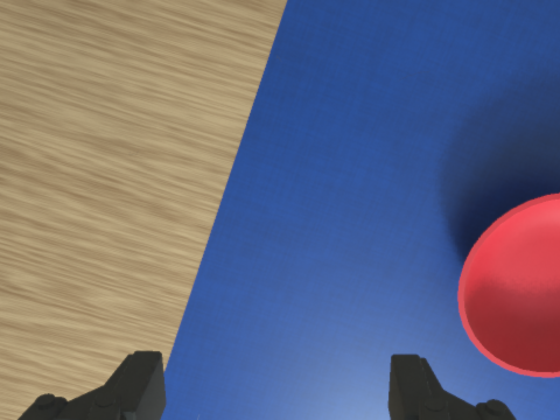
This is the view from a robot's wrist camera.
depth reading for the point at [323, 116] ... 281 millimetres
sensor-to-point at [496, 172] distance ... 285 millimetres
the point at [285, 149] distance to camera ... 287 millimetres
the point at [522, 44] range from camera ... 265 millimetres
line length the point at [509, 163] to the point at [469, 202] ... 28 millimetres
camera-to-point at [422, 84] distance ... 273 millimetres
camera-to-point at [509, 163] distance ... 283 millimetres
